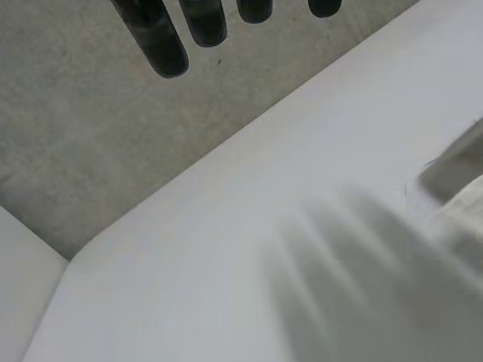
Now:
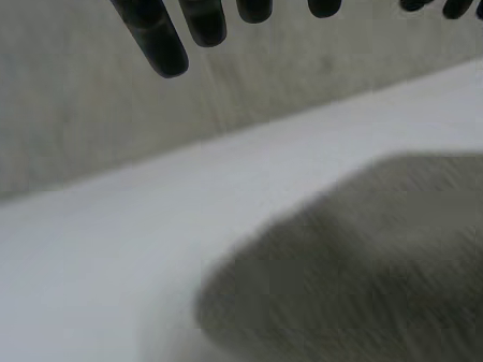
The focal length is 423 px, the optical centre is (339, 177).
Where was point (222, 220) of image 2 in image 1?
[436, 97]
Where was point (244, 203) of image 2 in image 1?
[445, 78]
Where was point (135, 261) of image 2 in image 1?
[377, 152]
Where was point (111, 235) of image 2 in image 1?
[328, 145]
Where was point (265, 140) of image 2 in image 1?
[412, 27]
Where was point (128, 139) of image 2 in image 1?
[278, 70]
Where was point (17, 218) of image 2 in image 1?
[223, 163]
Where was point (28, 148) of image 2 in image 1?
[202, 104]
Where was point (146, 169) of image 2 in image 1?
[307, 91]
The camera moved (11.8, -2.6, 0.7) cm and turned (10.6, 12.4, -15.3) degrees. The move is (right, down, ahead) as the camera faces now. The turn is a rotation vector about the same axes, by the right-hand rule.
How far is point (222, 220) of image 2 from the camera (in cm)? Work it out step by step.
Same point in image 1: (436, 97)
Lens distortion: small
Without the rotation = (436, 97) rotated by (-10.6, -12.4, 15.3) degrees = (350, 192)
Shift in x = 350 - 222 = 128 px
Pixels from centre = 350 - 339 = 11 px
Depth = (focal length × move right - pixels from centre × move ahead) / shift = (423 × 11.8 - 11 × 0.7) / 128 = (4991.4 - 7.7) / 128 = 4983.7 / 128 = 38.9 cm
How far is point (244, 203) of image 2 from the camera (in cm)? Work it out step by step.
Same point in image 1: (445, 78)
Lens distortion: small
Without the rotation = (445, 78) rotated by (-10.6, -12.4, 15.3) degrees = (362, 177)
Shift in x = 362 - 244 = 118 px
Pixels from centre = 362 - 339 = 23 px
Depth = (focal length × move right - pixels from centre × move ahead) / shift = (423 × 11.8 - 23 × 0.7) / 118 = (4991.4 - 16.1) / 118 = 4975.3 / 118 = 42.2 cm
